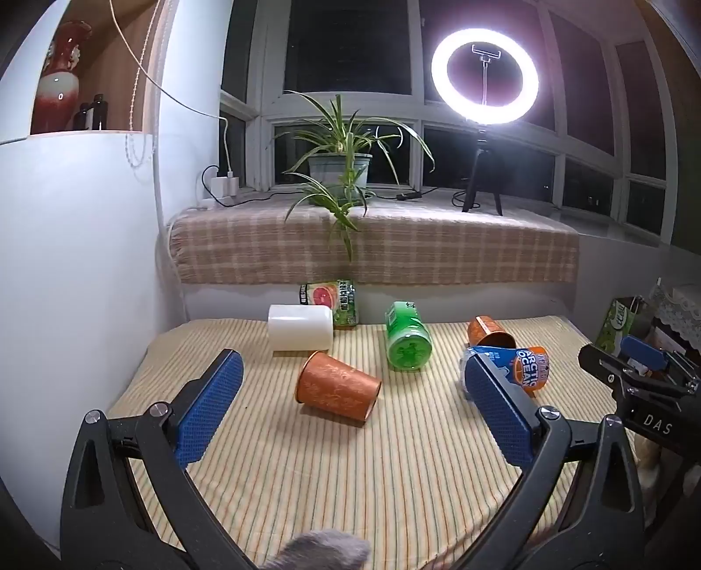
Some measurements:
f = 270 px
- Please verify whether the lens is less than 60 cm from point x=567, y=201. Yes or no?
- no
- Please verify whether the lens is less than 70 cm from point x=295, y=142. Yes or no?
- no
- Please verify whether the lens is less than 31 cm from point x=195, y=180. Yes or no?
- no
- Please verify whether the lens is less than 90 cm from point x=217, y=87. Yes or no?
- yes
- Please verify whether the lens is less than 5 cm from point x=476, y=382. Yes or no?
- no
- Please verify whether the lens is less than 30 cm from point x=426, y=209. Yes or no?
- no
